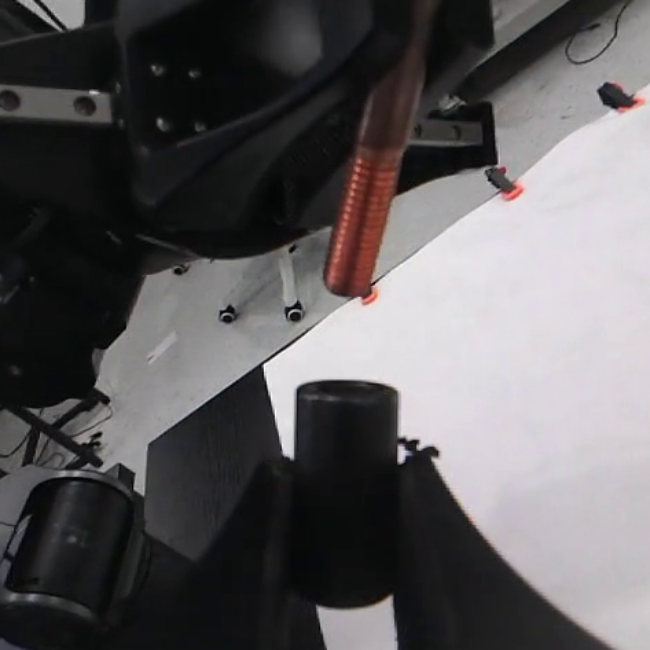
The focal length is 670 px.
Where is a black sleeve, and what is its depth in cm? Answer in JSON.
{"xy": [345, 425], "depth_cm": 10.4}
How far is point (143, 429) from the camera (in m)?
2.213
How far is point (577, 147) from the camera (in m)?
0.612
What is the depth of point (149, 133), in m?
0.139
